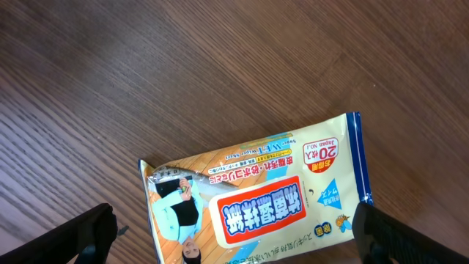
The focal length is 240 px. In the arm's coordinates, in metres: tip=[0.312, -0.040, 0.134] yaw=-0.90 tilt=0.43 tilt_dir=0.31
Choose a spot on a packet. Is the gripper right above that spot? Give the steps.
Packet: pixel (253, 202)
Going straight down, the gripper lands at: (212, 163)
Gap right in the image ≈ 0.037 m
Gap up in the image ≈ -0.035 m
Image right, in the arm's axes = (cos(yaw), sin(yaw)) = (cos(-0.90), sin(-0.90)) = (0.622, -0.783)
Image up, in the arm's axes = (-sin(yaw), cos(yaw)) = (0.783, 0.622)
Move = gap right × image right + gap up × image up = 0.037 × (0.622, -0.783) + (-0.035) × (0.783, 0.622) = (-0.004, -0.051) m
Target = tip + move = (0.312, -0.040) + (-0.004, -0.051) = (0.308, -0.091) m
Length of the move = √((-0.004)² + (-0.051)²) = 0.051 m
Lined up (within 0.02 m)? 0.051 ≥ 0.02, so no
